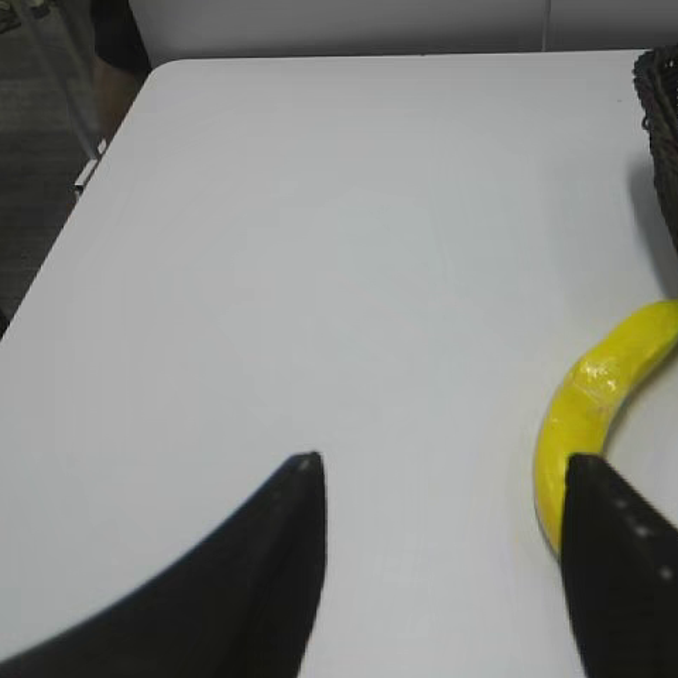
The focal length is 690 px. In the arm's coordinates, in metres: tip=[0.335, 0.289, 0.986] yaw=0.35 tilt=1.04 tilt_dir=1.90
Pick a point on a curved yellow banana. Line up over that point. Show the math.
Curved yellow banana: pixel (605, 375)
Going straight down, the gripper lands: below the picture
Error right in the picture ≈ 0.097 m
Error up in the picture ≈ 0.161 m
Picture right, in the arm's axes = (cos(yaw), sin(yaw)) = (cos(0.35), sin(0.35)) = (0.939, 0.343)
Picture up, in the arm's axes = (-sin(yaw), cos(yaw)) = (-0.343, 0.939)
Move = error right · picture right + error up · picture up = 0.097 · (0.939, 0.343) + 0.161 · (-0.343, 0.939) = (0.036, 0.184) m
Goal = tip + move = (0.335, 0.289) + (0.036, 0.184) = (0.371, 0.473) m
Distance to move = √(0.036² + 0.184²) = 0.187 m
Lined up before the move (within 0.02 m)? 0.187 ≥ 0.02, so no
